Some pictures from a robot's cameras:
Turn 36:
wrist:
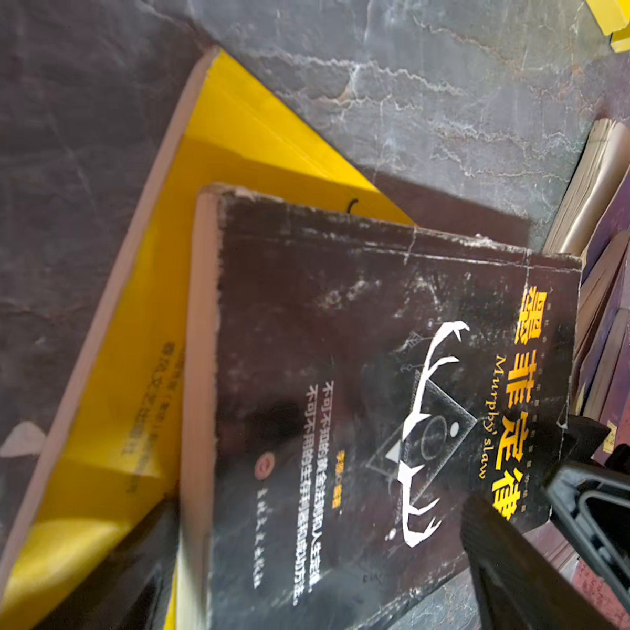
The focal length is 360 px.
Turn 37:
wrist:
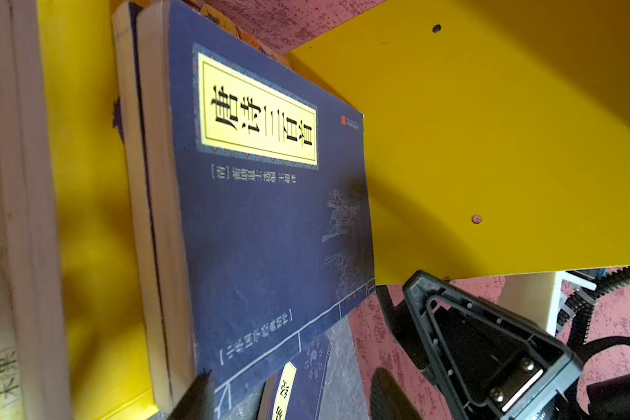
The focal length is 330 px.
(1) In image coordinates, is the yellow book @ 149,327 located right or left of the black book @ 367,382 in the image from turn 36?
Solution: left
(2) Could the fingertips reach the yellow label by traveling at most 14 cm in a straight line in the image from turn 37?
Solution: yes
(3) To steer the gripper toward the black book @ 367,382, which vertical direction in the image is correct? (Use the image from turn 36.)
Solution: up
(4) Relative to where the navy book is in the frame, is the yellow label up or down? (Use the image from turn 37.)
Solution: up
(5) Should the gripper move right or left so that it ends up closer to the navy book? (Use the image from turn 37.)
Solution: left
